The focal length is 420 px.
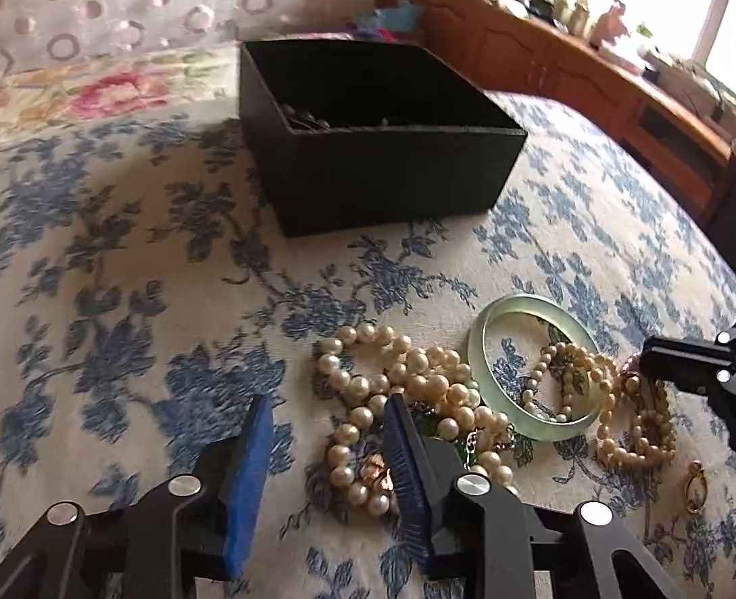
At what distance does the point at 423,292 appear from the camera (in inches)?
7.38

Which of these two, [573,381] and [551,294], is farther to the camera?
[551,294]

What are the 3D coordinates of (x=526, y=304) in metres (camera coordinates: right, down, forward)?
(0.078, 0.003, 0.193)

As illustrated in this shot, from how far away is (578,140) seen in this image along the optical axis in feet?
1.17

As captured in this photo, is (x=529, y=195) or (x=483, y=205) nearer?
(x=483, y=205)

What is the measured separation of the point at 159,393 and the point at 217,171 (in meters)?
0.14

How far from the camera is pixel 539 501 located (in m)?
0.14

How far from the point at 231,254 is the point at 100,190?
96 mm

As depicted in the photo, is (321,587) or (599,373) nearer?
(321,587)

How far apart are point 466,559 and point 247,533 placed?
43mm

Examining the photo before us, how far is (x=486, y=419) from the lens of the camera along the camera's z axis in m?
0.14

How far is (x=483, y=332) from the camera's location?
0.17m

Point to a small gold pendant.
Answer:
(695, 486)

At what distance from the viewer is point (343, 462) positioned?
0.13m

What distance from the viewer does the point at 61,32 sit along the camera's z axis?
1.16 metres

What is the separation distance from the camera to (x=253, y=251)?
183 mm

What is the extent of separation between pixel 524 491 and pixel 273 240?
0.502 feet

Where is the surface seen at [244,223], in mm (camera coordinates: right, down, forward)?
(-60, -37, 194)
